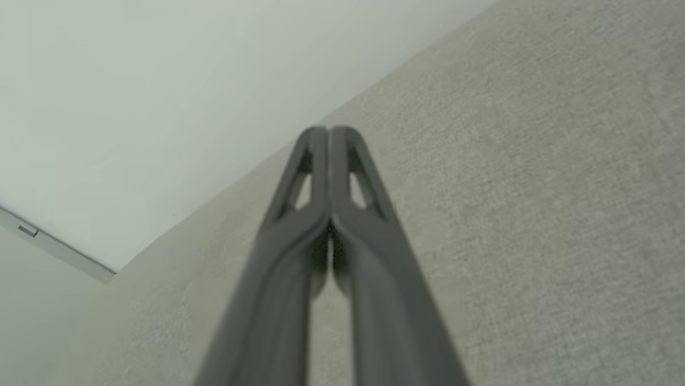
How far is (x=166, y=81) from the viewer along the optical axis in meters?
0.748

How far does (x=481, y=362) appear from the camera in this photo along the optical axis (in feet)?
0.795

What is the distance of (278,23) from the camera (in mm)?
661

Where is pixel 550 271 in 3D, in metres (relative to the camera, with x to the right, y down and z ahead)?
(0.092, 0.034, 0.240)

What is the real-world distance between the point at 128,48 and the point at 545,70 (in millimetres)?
603

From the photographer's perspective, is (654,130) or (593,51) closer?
(654,130)

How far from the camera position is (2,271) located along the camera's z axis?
1037mm

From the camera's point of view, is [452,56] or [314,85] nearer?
[452,56]

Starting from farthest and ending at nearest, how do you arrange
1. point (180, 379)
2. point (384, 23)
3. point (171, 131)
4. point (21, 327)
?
point (21, 327) → point (171, 131) → point (384, 23) → point (180, 379)

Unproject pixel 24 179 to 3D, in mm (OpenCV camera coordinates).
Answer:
(-593, -24, 947)

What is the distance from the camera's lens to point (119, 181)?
0.915 meters

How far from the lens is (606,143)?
25.5 centimetres

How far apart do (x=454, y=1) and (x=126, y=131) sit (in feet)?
1.817

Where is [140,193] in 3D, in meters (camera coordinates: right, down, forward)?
(-0.366, -0.001, 0.933)

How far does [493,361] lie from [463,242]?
0.065 metres

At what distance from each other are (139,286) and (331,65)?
0.374 m

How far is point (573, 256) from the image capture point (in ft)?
0.774

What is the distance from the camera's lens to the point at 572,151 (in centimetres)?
26.7

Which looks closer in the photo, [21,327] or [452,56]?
[452,56]

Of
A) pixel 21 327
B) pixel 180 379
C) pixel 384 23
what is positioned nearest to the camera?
pixel 180 379

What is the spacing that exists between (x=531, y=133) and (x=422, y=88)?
5.67 inches

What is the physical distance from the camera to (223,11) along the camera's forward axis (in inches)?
25.82

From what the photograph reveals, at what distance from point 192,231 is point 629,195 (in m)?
0.506
